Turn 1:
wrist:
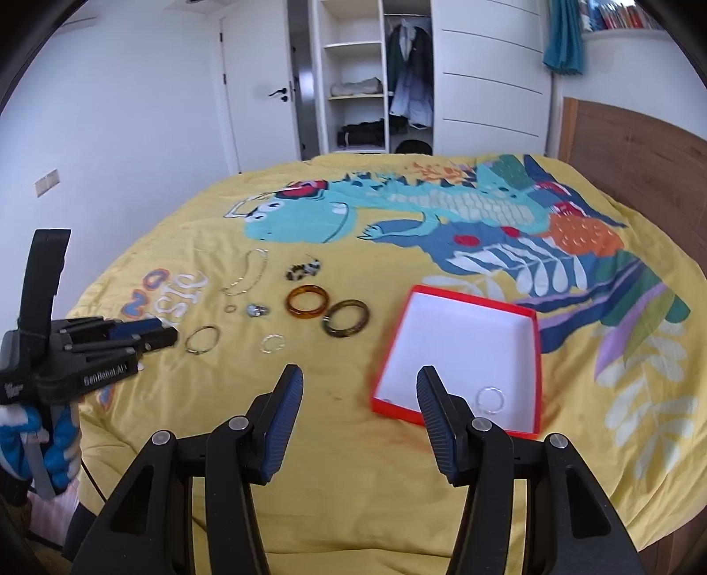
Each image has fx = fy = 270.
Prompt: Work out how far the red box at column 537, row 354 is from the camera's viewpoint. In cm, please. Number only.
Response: 31.1

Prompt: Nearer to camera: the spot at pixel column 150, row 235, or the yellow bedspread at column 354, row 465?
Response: yellow bedspread at column 354, row 465

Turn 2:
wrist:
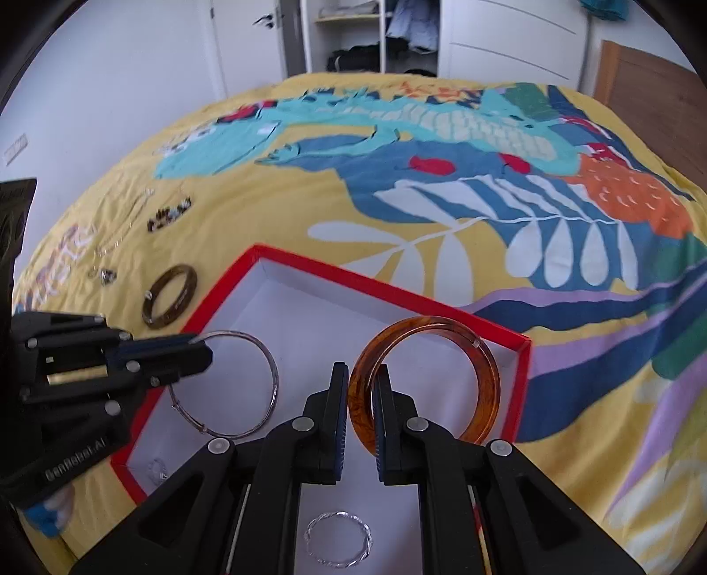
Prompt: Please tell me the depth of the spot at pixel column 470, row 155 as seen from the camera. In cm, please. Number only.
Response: 32.8

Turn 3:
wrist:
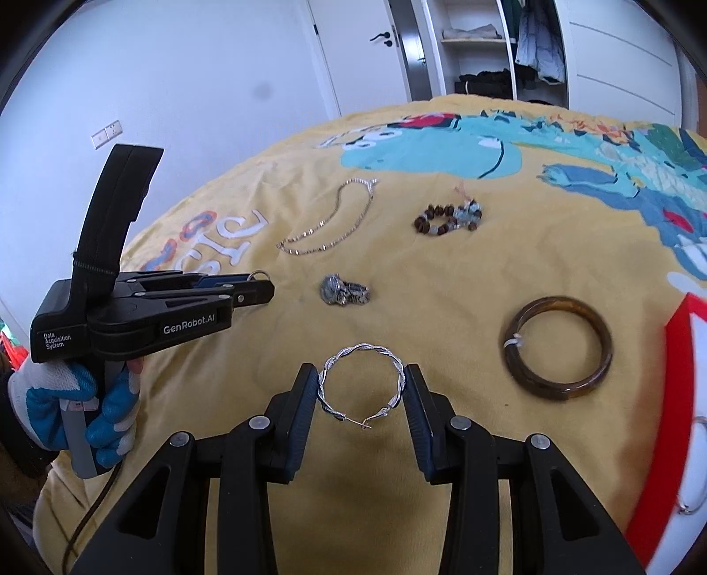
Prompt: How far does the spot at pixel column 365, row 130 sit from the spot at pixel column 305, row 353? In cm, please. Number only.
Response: 66.4

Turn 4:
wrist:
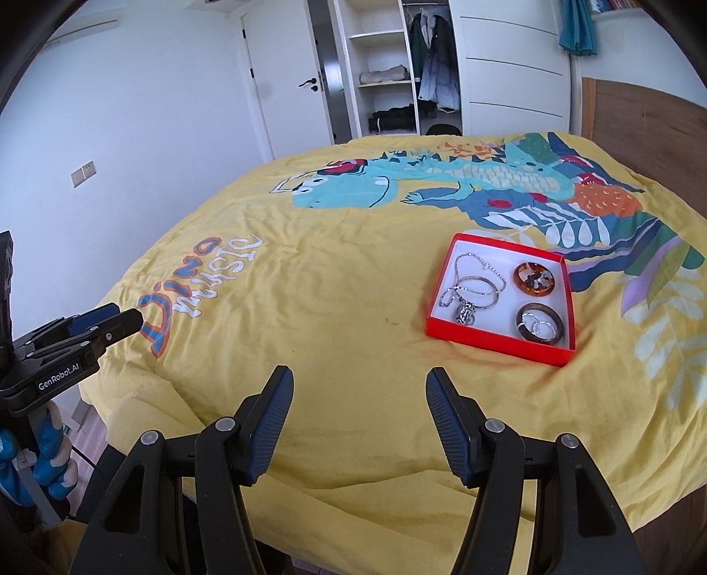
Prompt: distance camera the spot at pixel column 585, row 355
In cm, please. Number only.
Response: 25.9

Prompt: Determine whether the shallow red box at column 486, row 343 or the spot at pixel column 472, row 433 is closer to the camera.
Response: spot at pixel column 472, row 433

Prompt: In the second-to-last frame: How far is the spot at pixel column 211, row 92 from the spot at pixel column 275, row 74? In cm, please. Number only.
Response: 56.0

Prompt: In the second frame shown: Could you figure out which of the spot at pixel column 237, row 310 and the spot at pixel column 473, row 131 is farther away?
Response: spot at pixel column 473, row 131

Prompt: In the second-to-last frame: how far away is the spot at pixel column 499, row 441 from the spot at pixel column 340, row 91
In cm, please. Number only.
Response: 242.4

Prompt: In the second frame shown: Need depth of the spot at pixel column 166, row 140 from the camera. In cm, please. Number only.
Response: 56.8

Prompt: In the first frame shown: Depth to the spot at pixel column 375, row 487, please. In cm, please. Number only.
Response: 23.9

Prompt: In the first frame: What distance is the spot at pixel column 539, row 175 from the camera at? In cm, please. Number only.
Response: 78.7

